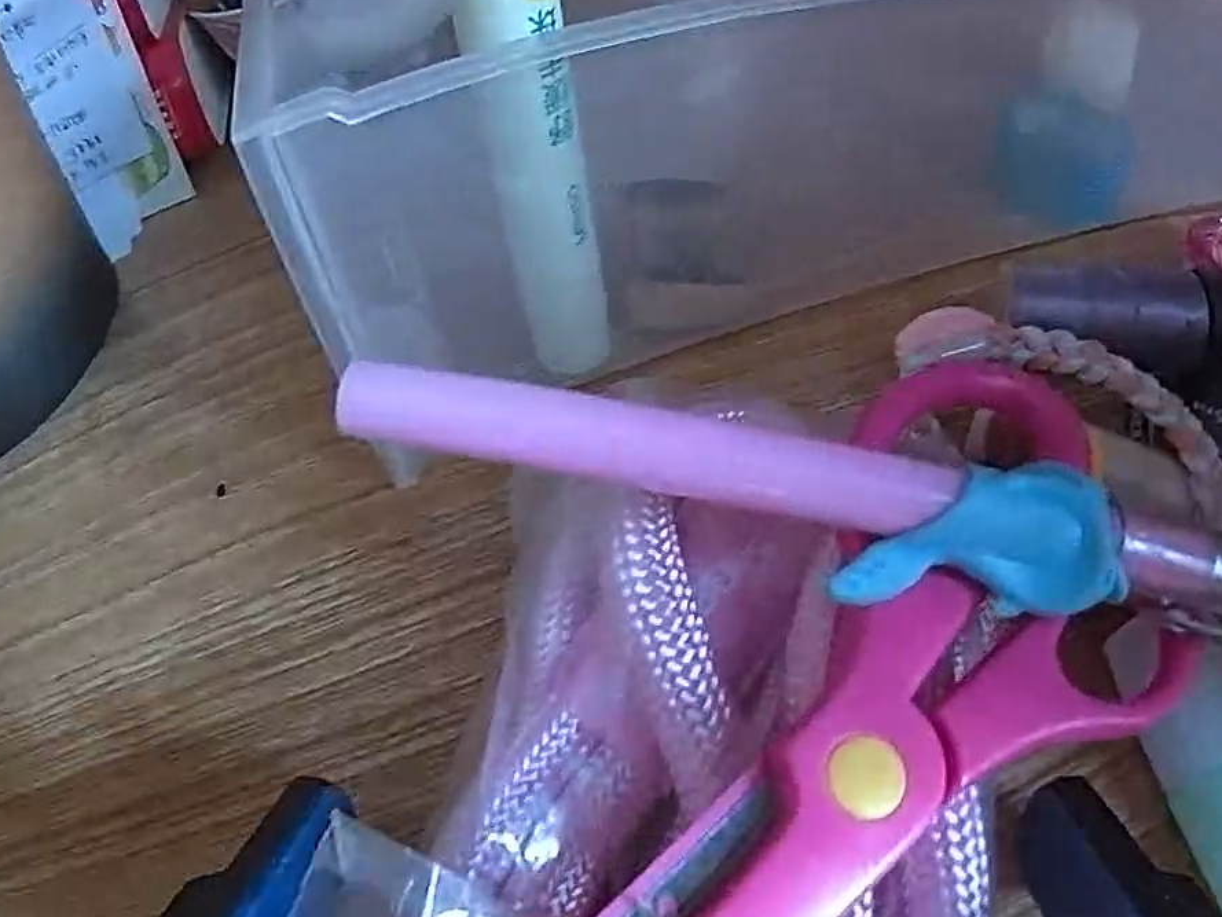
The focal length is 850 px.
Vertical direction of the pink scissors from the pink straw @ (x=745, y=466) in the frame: down
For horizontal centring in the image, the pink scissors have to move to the left.
